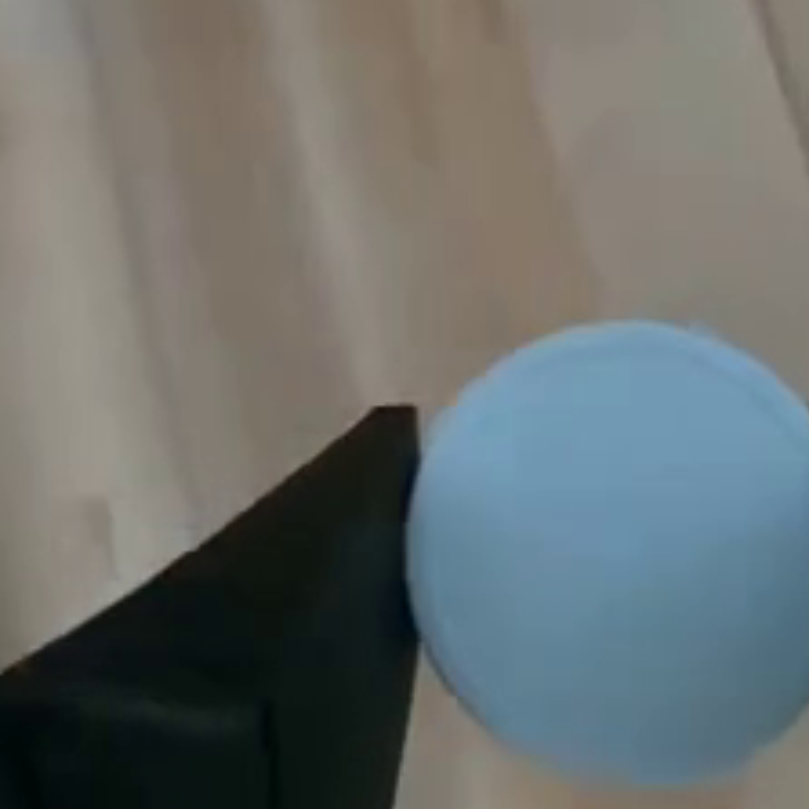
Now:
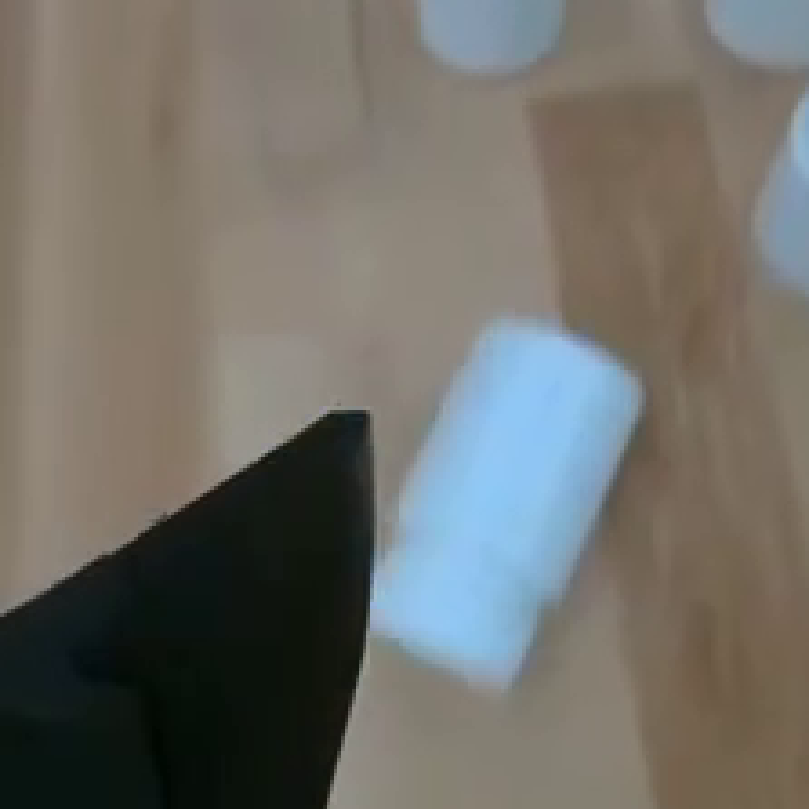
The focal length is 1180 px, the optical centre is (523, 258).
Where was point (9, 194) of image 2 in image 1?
[412, 751]
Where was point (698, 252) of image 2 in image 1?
out of view
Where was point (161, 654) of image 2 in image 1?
on the gripper
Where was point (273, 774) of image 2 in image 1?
on the gripper
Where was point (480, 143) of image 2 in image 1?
out of view
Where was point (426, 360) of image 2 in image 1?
out of view
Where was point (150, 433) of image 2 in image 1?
out of view
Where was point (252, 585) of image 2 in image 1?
on the gripper
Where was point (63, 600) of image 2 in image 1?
on the gripper
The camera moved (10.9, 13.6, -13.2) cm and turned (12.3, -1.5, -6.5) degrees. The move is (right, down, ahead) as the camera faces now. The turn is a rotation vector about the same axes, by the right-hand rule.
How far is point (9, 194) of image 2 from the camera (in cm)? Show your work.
In image 1: (412, 751)
Lens distortion: small
With the camera's turn undone = (412, 751) rotated by (-12.3, 1.5, 6.5) degrees = (354, 1064)
Parallax in y = 1064 - 194 = 870 px
Pixels from centre = 1064 - 258 = 806 px
Depth = (focal length * move down - pixels from centre * move ahead) / parallax = (1180 * 13.6 - 806 * (-13.2)) / 870 = (16048 - (-10639.2)) / 870 = 26687.2 / 870 = 30.7 cm
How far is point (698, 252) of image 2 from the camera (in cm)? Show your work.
In image 1: out of view, so can't triangulate
Depth ≈ 30.0 cm
